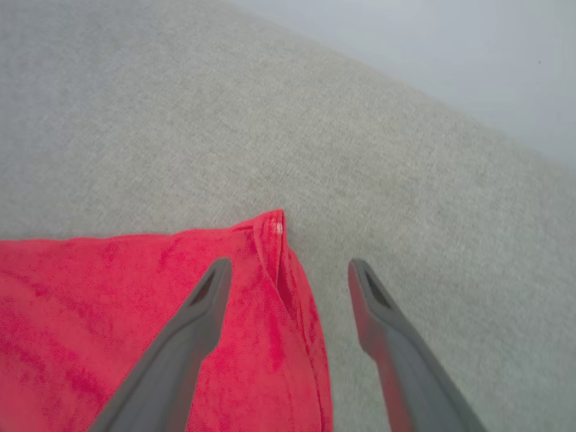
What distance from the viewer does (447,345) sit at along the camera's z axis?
19.2 centimetres

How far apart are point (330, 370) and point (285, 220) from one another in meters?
0.101

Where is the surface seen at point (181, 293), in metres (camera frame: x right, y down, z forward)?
(-0.071, 0.051, 0.196)

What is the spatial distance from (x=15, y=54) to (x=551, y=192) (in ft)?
1.625

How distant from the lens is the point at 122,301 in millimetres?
195

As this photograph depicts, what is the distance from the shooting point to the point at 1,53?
272 mm

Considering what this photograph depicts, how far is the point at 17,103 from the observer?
0.815ft

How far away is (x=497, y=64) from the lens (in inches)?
14.33

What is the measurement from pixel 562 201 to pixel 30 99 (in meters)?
0.454

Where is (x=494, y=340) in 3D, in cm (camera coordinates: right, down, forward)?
(13.6, 8.2, 19.4)

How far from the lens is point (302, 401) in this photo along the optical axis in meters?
0.177

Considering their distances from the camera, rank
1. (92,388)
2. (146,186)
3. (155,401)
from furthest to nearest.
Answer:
(146,186)
(92,388)
(155,401)

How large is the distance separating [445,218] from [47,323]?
0.288 metres

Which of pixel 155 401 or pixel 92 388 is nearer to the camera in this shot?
pixel 155 401

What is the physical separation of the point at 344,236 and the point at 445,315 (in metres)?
0.084

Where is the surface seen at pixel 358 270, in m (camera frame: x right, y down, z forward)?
(0.024, 0.019, 0.101)

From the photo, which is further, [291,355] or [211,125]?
[211,125]

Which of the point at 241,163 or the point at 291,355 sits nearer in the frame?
the point at 291,355

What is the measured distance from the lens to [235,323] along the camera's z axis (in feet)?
0.625

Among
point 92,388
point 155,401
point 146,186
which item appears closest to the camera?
point 155,401

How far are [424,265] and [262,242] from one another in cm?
11.4

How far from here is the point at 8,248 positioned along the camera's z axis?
20.4 centimetres

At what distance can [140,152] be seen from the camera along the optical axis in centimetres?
23.2
